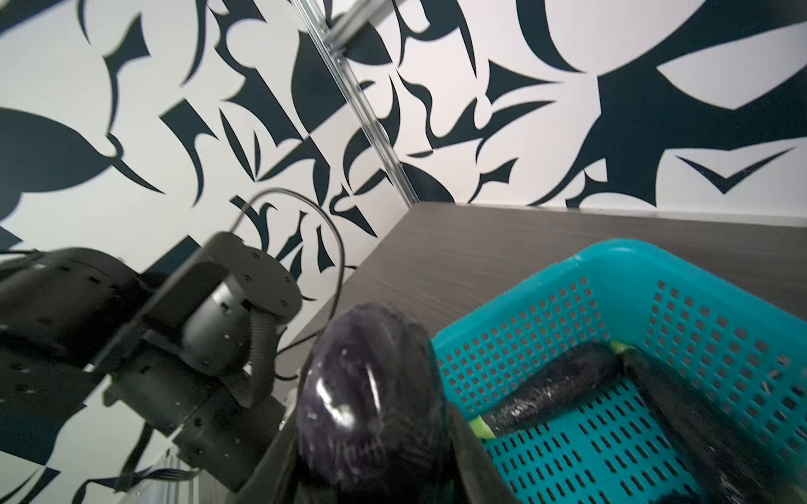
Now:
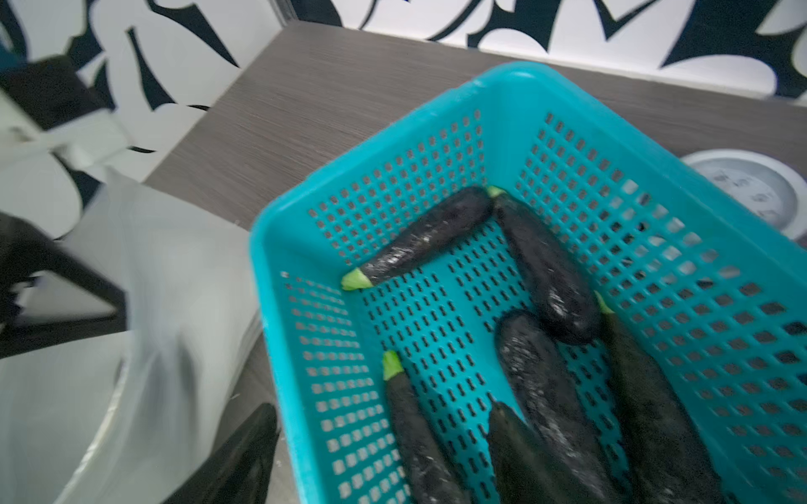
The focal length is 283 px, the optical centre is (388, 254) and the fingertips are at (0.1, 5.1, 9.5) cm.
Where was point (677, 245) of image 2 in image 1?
out of view
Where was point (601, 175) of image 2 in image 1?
[742, 343]
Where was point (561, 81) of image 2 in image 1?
[665, 254]
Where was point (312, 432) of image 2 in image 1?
out of view
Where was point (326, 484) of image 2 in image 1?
out of view
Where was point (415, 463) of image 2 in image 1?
out of view
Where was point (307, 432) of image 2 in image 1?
out of view
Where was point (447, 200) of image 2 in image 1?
[566, 355]
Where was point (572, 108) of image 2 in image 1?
[683, 279]
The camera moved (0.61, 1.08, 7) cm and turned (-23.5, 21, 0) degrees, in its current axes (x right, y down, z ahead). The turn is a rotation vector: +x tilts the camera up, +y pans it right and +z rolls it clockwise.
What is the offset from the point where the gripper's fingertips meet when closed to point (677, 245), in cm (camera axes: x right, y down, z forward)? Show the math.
Same point in image 1: out of view, so can't triangulate
Depth by eye ≈ 16.5 cm
Right of the camera = (x − centre x) × depth ÷ focal length = (677 − 388) × 16.5 ÷ 283 = 16.8 cm
Down from the camera = (y − centre y) × depth ÷ focal length = (245 − 254) × 16.5 ÷ 283 = -0.5 cm
From the fingertips = (right, down, depth) − fingertips = (16.8, -0.5, 16.5) − (0.1, 5.1, 9.5) = (16.7, -5.6, 7.0) cm
If I closed now, would that point be between the fingertips? no
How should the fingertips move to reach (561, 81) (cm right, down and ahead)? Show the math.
Same point in image 1: (665, 254)
Lens distortion: small, but non-square pixels can throw off triangulation
Depth by eye ≈ 19.9 cm
Right of the camera ≈ 12.2 cm
Down from the camera ≈ -11.4 cm
From the fingertips = (right, down, depth) − fingertips = (12.2, -11.4, 19.9) − (0.1, 5.1, 9.5) = (12.1, -16.5, 10.4) cm
If I closed now, would that point be between the fingertips? no
